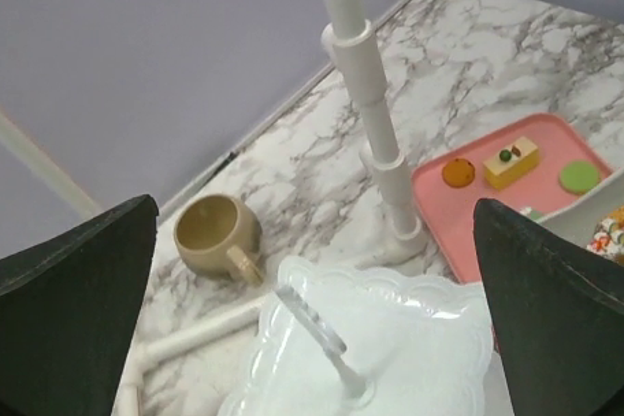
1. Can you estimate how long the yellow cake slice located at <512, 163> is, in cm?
7.1 cm
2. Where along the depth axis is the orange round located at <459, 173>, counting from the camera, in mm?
685 mm
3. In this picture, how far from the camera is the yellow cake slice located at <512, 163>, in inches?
25.1 in
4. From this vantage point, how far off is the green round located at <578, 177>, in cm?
63.4 cm
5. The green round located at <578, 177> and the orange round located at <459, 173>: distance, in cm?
14.0 cm
